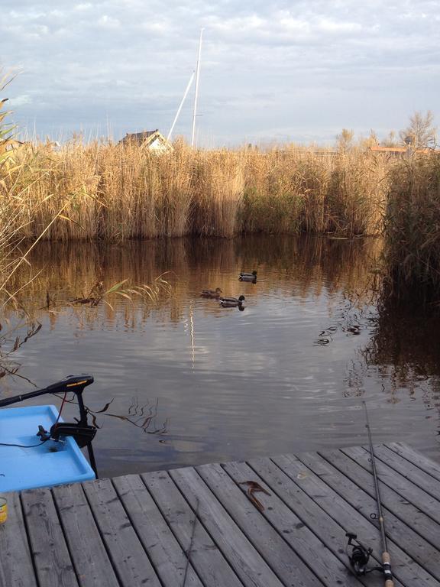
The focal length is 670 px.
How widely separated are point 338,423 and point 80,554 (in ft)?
8.73

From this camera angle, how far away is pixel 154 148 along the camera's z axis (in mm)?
15633

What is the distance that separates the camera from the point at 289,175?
16.8 m

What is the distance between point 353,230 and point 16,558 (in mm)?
15206

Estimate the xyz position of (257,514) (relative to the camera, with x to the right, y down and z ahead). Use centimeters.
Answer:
(17, 98, 297)

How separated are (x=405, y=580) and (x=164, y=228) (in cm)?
1326

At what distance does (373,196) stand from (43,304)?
9.83 m

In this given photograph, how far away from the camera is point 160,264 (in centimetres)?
1192

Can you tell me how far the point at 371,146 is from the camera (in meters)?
16.6

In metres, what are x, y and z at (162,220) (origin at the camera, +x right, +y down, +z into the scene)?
(-1.32, -1.67, 15.31)

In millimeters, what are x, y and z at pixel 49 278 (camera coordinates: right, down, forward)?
(-2663, -232, 10453)

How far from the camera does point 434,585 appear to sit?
2.48 m

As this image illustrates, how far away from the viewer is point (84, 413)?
3896mm

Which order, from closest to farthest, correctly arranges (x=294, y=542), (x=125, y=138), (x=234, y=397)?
(x=294, y=542) < (x=234, y=397) < (x=125, y=138)

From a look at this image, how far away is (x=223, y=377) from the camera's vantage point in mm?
5836

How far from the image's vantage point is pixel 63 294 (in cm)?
916

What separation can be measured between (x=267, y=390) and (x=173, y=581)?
3.13 m

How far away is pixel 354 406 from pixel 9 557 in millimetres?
3256

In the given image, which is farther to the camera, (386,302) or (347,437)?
(386,302)

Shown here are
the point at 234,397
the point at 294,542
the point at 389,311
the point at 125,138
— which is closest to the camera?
the point at 294,542

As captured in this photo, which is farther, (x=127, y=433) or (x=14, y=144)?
(x=14, y=144)

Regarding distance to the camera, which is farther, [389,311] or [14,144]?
[389,311]

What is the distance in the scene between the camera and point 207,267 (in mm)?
11680
